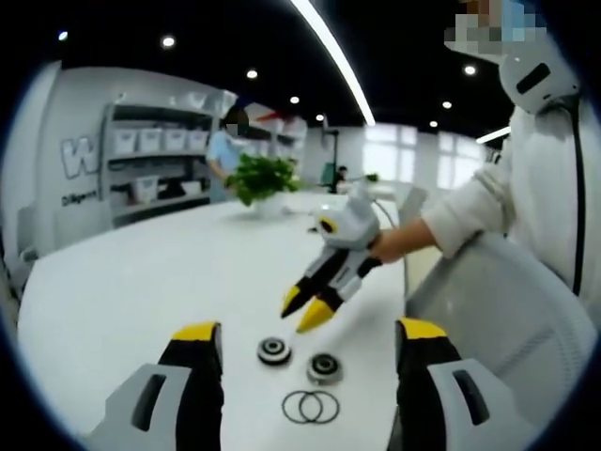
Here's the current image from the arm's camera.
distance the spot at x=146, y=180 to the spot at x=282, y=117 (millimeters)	3035
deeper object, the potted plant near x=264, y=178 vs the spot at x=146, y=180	spot at x=146, y=180
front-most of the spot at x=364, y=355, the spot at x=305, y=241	spot at x=364, y=355
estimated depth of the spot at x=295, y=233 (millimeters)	740
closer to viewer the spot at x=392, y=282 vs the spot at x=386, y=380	spot at x=386, y=380
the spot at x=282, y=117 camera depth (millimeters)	3712
